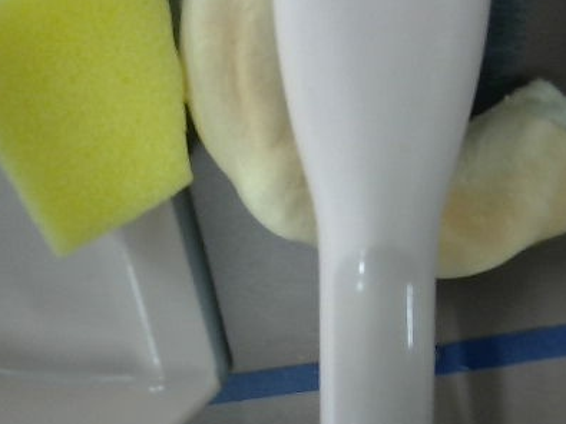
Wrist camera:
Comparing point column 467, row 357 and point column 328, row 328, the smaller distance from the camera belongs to point column 328, row 328.
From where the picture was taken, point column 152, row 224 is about 19.2 centimeters away.
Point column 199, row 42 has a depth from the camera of 15.5 centimeters.
